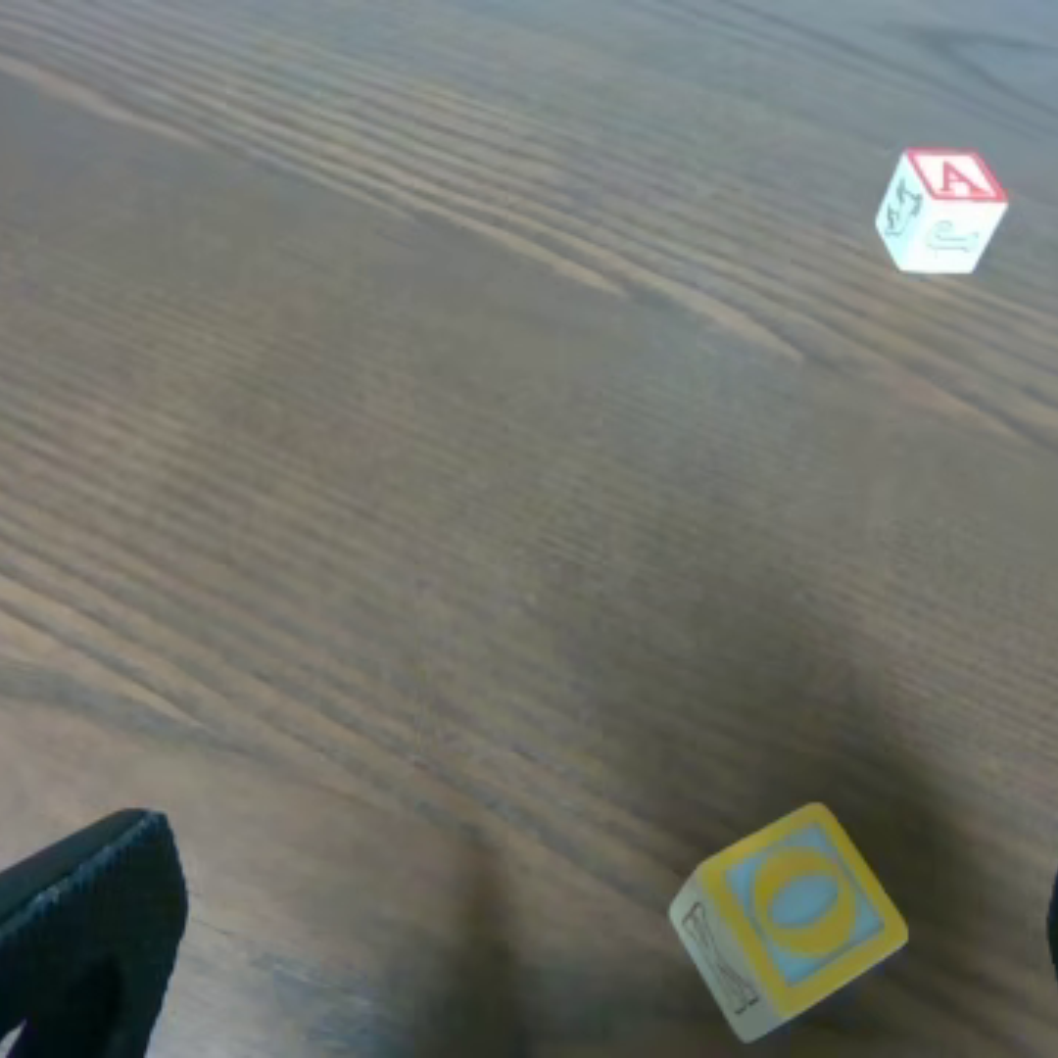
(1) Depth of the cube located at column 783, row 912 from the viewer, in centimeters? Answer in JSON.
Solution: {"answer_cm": 17.0}
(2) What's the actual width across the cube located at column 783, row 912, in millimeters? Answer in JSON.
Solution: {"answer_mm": 38}
